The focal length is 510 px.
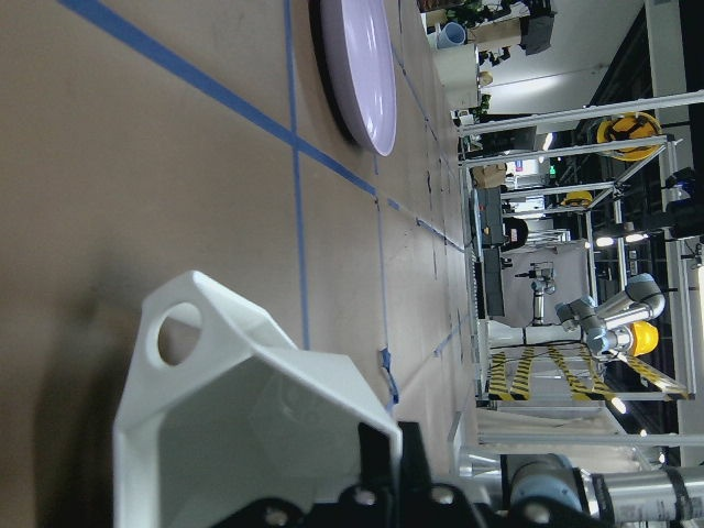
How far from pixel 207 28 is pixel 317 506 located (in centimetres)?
22.3

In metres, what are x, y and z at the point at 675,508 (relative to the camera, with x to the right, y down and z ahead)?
(0.553, 0.426, 0.876)

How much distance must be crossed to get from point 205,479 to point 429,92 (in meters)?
1.09

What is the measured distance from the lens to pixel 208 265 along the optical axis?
234 millimetres

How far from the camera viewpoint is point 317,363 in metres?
0.16

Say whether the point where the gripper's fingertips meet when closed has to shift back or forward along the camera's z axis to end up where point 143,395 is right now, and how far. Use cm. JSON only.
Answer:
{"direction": "back", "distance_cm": 2.1}

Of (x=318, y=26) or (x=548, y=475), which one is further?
(x=548, y=475)

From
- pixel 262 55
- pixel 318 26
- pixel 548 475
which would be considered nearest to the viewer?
pixel 262 55

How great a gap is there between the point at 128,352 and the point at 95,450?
3.3 cm

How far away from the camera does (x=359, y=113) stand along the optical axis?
42.4 cm

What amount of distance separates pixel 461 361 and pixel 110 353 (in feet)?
4.48

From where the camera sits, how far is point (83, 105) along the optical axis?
16.7cm

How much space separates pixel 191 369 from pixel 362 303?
0.35 meters

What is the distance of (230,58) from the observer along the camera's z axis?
0.878ft

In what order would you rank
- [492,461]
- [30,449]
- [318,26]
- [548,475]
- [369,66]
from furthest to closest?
[492,461], [548,475], [369,66], [318,26], [30,449]

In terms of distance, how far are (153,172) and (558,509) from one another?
0.18 metres

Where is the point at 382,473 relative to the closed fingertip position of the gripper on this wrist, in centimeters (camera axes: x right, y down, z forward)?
(-0.6, -0.6, -3.5)

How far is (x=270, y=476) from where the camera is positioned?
180 mm

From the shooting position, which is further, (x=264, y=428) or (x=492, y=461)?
(x=492, y=461)

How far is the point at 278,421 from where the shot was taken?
18.8 cm

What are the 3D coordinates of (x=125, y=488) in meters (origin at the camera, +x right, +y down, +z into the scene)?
(-0.062, 0.061, 0.137)

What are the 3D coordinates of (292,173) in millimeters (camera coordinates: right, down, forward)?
(-43, -60, 338)

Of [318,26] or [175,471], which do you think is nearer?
[175,471]

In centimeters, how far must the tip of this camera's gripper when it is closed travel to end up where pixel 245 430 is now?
5.9

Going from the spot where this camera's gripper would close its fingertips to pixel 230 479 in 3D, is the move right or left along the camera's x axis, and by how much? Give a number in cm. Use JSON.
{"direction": "left", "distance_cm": 5.6}

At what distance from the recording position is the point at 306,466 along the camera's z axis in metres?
0.18

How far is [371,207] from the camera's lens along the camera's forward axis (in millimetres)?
547
